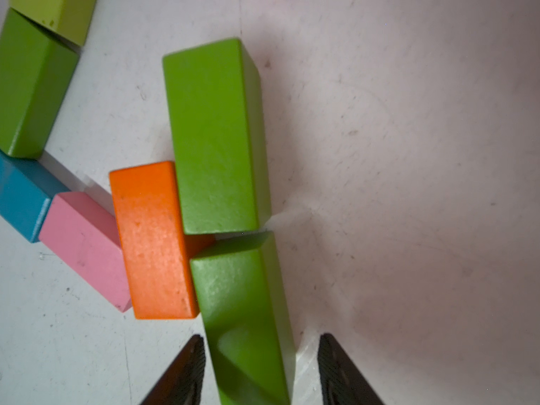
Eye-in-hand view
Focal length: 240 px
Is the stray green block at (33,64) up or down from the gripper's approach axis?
up

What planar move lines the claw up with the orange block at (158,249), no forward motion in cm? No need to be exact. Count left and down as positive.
[+4, -3]

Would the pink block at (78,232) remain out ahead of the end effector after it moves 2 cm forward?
Yes.

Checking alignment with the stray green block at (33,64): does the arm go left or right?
left

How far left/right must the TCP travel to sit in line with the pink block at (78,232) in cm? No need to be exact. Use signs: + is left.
+10

